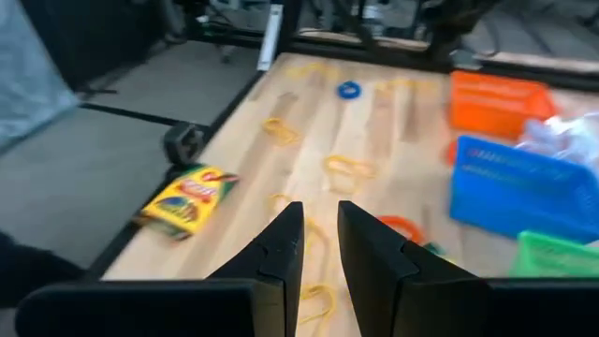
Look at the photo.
Do your fingertips sit right of the blue basket @ (520,191)? Answer in JSON.
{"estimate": false}
Toward which side of the frame must the yellow-green crayon box @ (175,213) be moved to get to the small green plastic basket @ (552,256)? Say left or right. Answer in JSON.
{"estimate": "right"}
With respect to the picture, does the blue basket @ (520,191) head down or up to reach the small green plastic basket @ (552,256)? Answer in JSON.
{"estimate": "down"}
